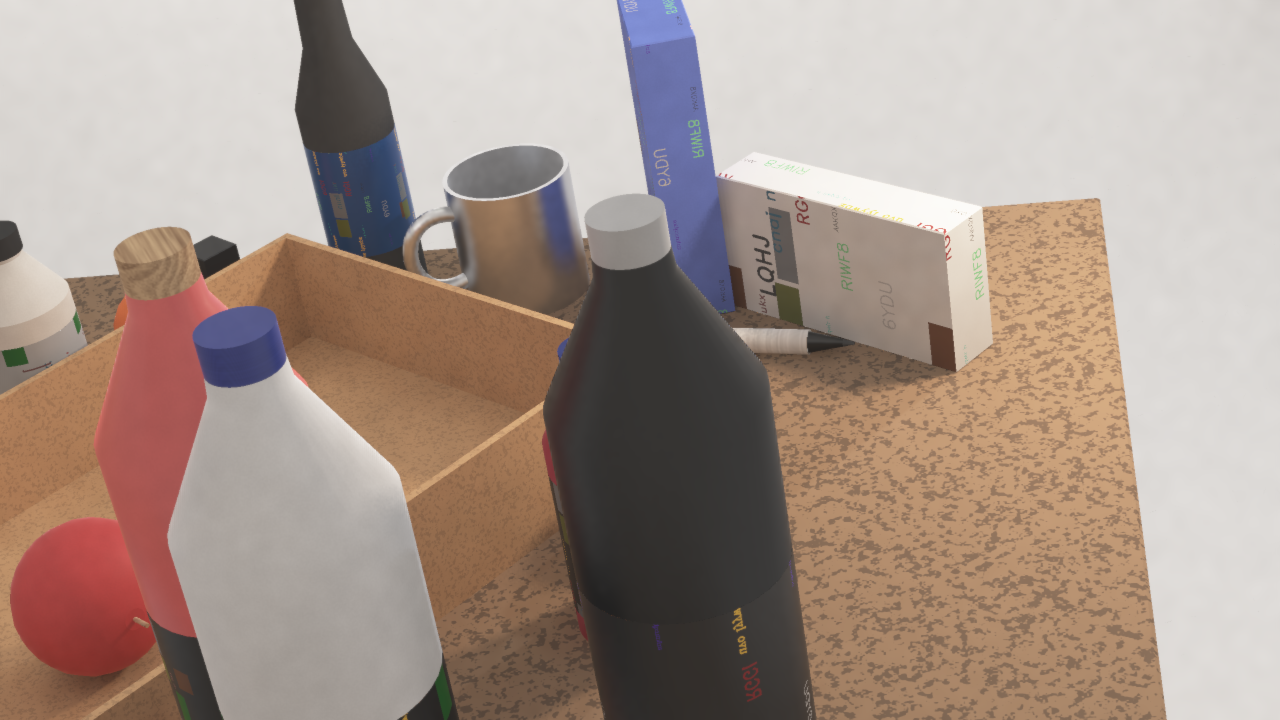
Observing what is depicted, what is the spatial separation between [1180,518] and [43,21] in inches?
105.18

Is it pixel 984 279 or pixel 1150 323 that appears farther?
pixel 1150 323

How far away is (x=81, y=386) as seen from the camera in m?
1.30

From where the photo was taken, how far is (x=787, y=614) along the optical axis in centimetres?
87.5

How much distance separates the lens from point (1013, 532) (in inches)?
44.50

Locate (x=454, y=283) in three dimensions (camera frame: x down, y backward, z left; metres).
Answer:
(-0.049, -1.413, 0.119)

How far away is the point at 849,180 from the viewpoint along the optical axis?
130.2cm

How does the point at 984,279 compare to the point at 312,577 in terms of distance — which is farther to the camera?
the point at 984,279

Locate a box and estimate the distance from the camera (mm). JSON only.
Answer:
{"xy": [857, 259], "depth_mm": 1284}

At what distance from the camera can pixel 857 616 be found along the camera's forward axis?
1.09 m

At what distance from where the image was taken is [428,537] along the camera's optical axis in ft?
3.67

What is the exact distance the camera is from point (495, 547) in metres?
1.16

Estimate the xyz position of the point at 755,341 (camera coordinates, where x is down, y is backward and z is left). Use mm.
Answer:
(-11, -1316, -69)

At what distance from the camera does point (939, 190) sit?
3.02m

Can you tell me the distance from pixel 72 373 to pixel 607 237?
59.0 cm

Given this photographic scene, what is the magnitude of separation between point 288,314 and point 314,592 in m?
0.64

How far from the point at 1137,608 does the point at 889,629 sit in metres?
0.12
